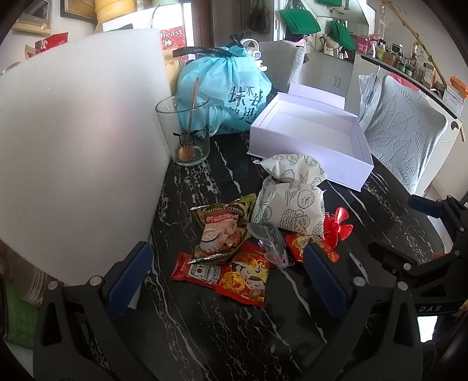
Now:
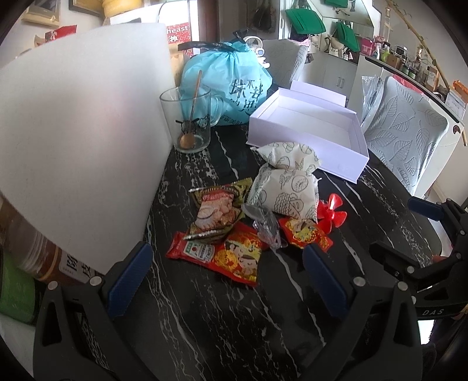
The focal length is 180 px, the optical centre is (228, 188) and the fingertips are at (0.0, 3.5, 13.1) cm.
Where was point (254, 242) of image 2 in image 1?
[261, 262]
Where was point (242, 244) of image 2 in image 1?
[248, 265]
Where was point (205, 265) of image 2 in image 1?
[212, 286]
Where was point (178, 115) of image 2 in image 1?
[176, 126]
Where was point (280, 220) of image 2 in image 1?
[286, 238]
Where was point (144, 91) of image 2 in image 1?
[139, 101]
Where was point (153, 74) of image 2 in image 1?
[148, 82]
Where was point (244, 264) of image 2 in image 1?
[252, 286]
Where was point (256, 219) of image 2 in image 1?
[262, 239]
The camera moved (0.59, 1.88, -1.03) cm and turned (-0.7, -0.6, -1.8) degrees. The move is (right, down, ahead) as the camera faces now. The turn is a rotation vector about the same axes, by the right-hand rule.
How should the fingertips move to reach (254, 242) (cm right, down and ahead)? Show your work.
Same point in image 1: (261, 262)
Lens distortion: too large to triangulate
Estimated depth ~ 18.7 cm
Right of the camera ~ 2.9 cm
Down from the camera ~ 5.8 cm
From the fingertips = (right, down, depth) - fingertips = (2.9, 5.8, 18.7) - (0.0, 3.5, 13.1) = (2.9, 2.3, 5.6) cm
Between the fingers? no
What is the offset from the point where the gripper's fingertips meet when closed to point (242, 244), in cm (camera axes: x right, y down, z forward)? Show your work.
Same point in image 1: (248, 265)
Lens distortion: too large to triangulate
Estimated depth ~ 18.6 cm
Right of the camera ~ 1.5 cm
Down from the camera ~ 6.0 cm
From the fingertips = (right, down, depth) - fingertips = (1.5, 6.0, 18.6) - (0.0, 3.5, 13.1) = (1.5, 2.5, 5.5) cm
Between the fingers? no
